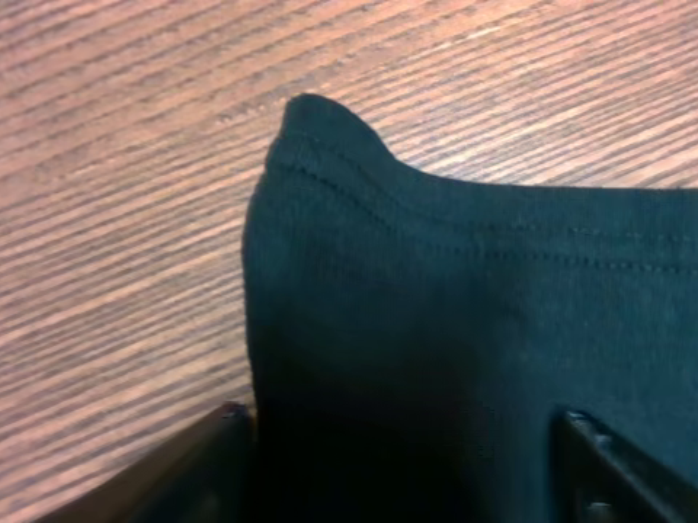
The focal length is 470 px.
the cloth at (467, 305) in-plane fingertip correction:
0.6 inches right, 0.5 inches up
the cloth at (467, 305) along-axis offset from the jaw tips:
1.0 inches
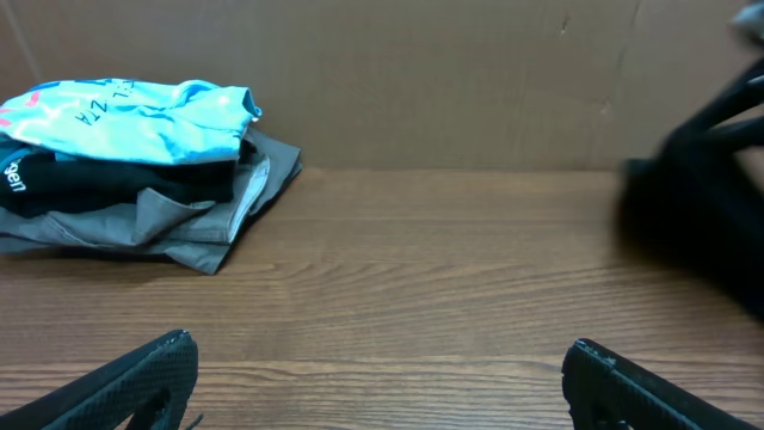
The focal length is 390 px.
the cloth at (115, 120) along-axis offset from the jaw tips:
12.1 inches
